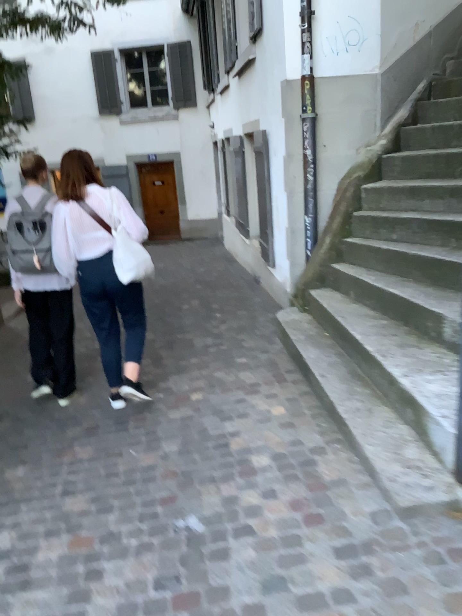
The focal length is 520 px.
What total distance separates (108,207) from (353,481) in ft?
6.74

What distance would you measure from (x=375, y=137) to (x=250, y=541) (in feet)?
12.0

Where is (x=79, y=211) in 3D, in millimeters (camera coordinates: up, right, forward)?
(540, -908, 3117)

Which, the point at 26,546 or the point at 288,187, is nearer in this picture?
the point at 26,546

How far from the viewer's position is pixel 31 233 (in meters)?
3.34

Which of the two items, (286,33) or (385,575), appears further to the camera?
(286,33)

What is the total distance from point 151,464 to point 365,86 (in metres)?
3.59

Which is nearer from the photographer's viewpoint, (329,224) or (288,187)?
(329,224)

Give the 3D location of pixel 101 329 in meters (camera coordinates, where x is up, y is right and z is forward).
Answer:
(-0.18, -0.83, 3.34)

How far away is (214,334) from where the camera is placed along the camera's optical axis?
194 inches

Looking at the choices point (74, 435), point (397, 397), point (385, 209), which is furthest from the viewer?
point (385, 209)

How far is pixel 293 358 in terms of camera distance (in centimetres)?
393

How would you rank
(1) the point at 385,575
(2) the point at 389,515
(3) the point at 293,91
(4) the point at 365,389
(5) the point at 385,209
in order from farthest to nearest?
(3) the point at 293,91 → (5) the point at 385,209 → (4) the point at 365,389 → (2) the point at 389,515 → (1) the point at 385,575

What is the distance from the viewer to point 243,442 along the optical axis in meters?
2.86

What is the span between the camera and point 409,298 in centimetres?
335

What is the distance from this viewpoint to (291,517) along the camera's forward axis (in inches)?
85.5

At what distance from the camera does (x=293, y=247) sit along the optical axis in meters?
4.73

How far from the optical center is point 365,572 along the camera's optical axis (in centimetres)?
183

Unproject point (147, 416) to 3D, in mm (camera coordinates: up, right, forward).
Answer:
(-748, -541, 3361)

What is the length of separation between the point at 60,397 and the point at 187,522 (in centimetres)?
185

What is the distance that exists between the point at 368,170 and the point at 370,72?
0.85 metres

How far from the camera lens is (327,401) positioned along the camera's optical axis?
3002 mm

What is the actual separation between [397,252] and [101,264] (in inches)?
83.0
